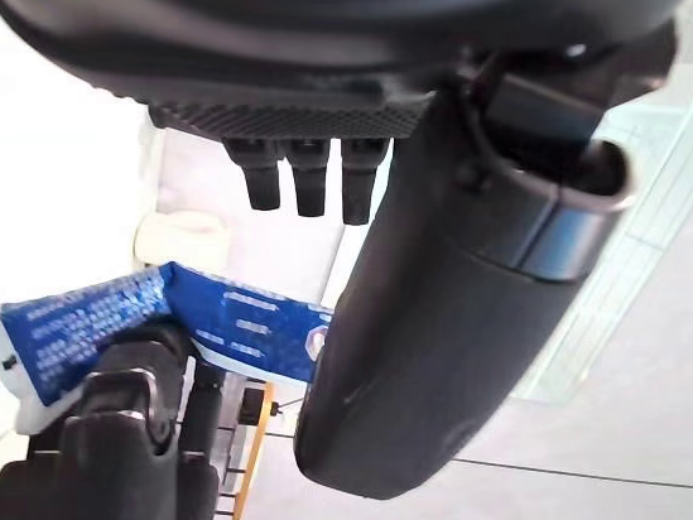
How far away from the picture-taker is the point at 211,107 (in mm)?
61

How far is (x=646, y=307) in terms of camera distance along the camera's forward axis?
27.67 inches

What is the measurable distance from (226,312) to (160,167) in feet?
1.536

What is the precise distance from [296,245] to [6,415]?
387mm

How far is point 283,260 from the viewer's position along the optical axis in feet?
2.016

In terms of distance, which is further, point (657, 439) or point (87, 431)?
point (657, 439)

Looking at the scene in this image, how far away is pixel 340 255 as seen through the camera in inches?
24.32

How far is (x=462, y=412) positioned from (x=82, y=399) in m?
0.102

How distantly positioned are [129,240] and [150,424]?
504 millimetres

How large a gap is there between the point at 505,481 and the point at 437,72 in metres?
0.932

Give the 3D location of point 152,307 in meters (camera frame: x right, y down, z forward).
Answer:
(-0.078, 0.019, 0.151)

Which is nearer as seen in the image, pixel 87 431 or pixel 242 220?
pixel 87 431

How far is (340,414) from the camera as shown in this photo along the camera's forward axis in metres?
0.076

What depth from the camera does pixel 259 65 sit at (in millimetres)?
48

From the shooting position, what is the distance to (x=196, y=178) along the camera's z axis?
0.554 meters

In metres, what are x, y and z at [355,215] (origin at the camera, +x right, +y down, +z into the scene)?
(0.003, -0.017, 0.146)

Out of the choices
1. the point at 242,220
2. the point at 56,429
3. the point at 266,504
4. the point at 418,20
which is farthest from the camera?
the point at 266,504

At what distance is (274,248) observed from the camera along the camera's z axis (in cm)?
60.5

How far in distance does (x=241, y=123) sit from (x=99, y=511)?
101 mm

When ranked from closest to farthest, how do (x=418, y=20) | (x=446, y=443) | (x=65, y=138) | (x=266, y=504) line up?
(x=418, y=20) → (x=446, y=443) → (x=65, y=138) → (x=266, y=504)

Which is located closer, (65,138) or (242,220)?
(65,138)

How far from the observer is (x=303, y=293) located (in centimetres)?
63.7

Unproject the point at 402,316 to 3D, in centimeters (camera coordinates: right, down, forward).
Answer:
(0.9, 0.9, 6.2)
